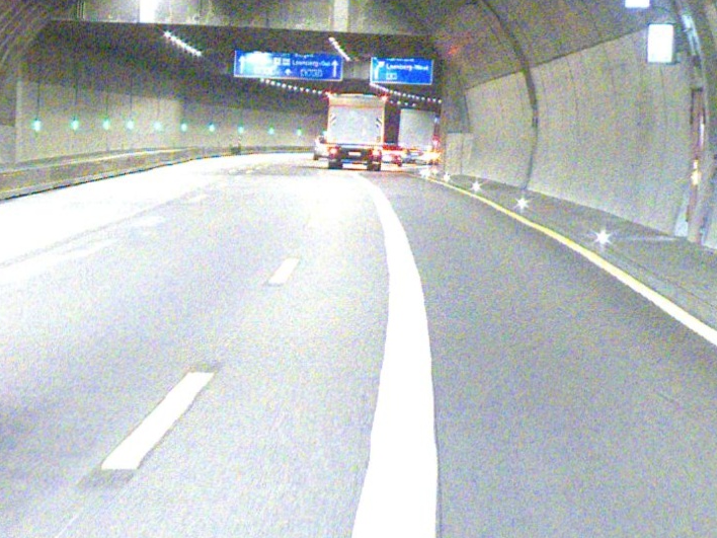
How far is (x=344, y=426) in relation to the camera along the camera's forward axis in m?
17.8

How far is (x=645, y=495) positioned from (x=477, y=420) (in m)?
3.43

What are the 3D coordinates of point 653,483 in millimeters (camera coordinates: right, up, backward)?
(1283, -927, -15078)

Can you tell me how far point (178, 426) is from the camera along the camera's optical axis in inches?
690

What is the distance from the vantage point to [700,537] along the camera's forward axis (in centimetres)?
1302

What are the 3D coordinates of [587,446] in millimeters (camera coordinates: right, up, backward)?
(1122, -859, -16961)

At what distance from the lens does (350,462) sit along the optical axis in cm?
1585

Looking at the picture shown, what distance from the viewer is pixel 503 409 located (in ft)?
62.0

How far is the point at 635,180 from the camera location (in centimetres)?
6318

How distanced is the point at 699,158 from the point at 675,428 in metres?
33.1

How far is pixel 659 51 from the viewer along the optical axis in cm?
5711

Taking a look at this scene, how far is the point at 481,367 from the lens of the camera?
867 inches

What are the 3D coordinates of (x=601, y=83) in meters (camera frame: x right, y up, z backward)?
(5.14, 3.91, -73.39)

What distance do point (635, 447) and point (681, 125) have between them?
1498 inches

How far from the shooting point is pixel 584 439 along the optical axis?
679 inches
